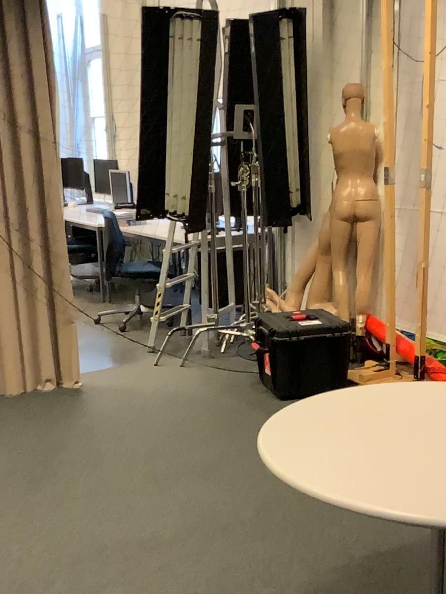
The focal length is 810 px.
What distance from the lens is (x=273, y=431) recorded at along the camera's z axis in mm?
2177

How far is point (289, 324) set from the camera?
472 cm

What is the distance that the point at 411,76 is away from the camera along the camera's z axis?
4.72m

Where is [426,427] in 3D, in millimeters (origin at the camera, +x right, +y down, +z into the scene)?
(540, 346, 2147)

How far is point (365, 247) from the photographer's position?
16.2ft

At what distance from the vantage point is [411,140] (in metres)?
4.73

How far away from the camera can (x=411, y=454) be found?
1.98 m

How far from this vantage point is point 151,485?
3.55 metres

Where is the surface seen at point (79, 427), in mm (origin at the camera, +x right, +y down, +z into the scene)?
(-764, 695, 4265)

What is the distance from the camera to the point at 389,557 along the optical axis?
2.87 metres

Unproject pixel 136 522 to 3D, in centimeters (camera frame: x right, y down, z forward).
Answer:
(-35, 91, 320)

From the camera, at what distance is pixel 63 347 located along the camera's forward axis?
4.91 m
